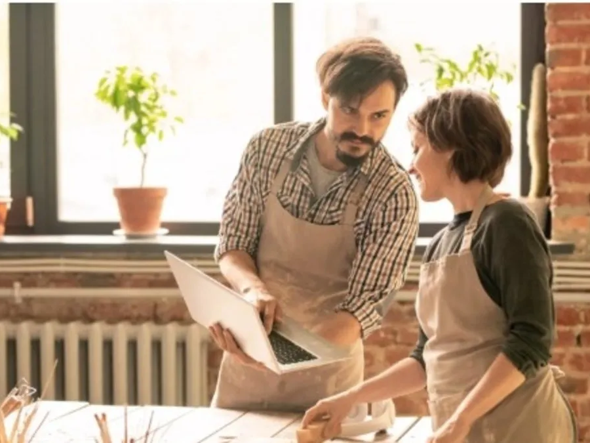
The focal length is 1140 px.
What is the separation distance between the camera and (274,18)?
4.22 meters

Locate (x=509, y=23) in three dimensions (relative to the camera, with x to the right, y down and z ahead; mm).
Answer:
(769, -712, 4117)

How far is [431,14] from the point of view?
414 centimetres

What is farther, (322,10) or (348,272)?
(322,10)

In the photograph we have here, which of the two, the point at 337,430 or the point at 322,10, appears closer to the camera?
the point at 337,430

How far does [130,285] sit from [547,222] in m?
1.52

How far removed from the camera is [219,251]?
2.84m

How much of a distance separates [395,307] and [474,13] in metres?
1.10

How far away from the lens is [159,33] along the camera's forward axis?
430cm

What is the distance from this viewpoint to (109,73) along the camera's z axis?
404cm

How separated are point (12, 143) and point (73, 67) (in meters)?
0.37

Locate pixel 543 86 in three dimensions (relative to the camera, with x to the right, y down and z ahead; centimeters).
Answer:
(86, -46, 396)

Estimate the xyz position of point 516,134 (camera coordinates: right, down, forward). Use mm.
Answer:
(802, -316, 4153)

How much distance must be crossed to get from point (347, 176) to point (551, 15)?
4.78 ft

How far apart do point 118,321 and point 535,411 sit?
2.40 m

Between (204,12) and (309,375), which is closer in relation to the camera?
(309,375)

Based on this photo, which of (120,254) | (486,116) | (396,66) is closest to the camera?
(486,116)

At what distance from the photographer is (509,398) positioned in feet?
6.82

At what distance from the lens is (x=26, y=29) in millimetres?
4333

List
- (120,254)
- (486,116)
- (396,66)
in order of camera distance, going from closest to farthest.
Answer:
(486,116), (396,66), (120,254)

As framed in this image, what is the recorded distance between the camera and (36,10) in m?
4.32

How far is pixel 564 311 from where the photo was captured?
12.9ft

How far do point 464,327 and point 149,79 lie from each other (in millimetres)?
2248
